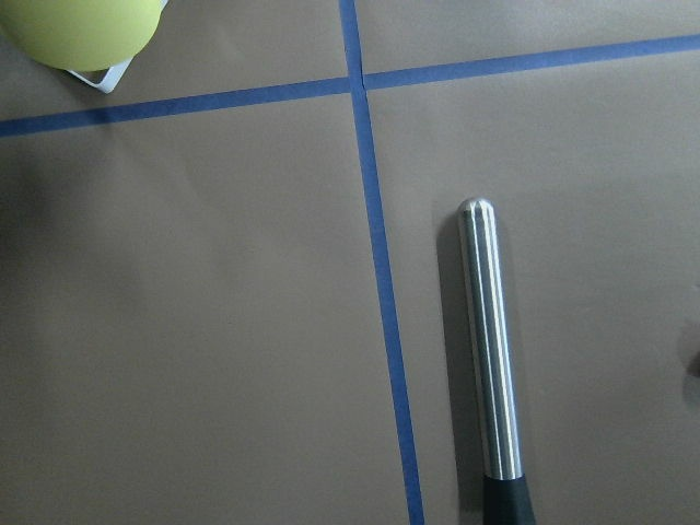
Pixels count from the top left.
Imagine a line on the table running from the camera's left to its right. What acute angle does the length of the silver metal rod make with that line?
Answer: approximately 84°
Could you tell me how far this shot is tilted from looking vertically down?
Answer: approximately 4°
